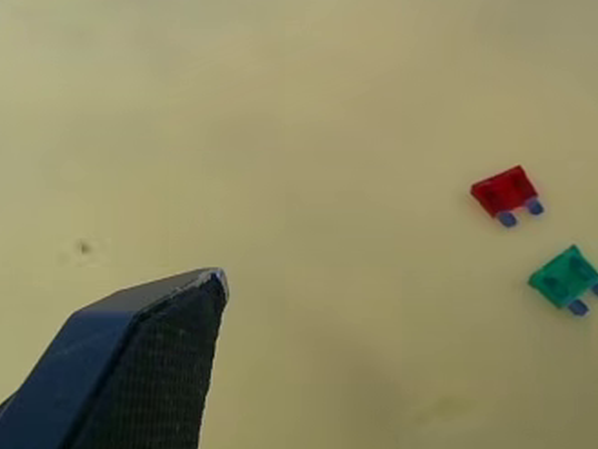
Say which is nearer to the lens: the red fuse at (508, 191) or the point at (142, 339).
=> Should be the point at (142, 339).
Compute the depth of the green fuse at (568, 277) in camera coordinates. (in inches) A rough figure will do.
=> Approximately 8 in.
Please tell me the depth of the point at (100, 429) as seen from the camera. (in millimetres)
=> The point at (100, 429) sits about 66 mm away.
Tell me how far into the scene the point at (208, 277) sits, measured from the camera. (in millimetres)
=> Its depth is about 100 mm.
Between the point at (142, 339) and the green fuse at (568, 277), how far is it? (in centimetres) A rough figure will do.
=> 16 cm or so.
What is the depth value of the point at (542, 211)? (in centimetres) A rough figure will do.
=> Depth: 22 cm.
